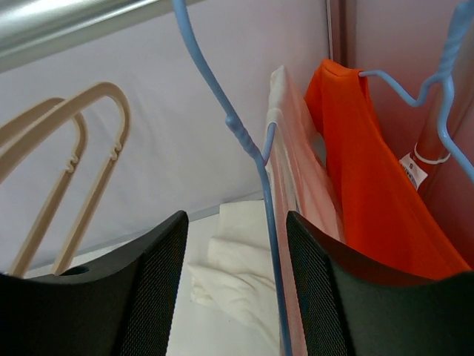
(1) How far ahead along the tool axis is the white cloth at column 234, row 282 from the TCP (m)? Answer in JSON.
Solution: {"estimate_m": 0.11}
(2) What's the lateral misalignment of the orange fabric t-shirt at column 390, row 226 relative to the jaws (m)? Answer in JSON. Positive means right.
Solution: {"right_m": 0.12}
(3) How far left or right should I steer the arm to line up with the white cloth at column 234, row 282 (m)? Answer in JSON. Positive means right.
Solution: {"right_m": -0.01}
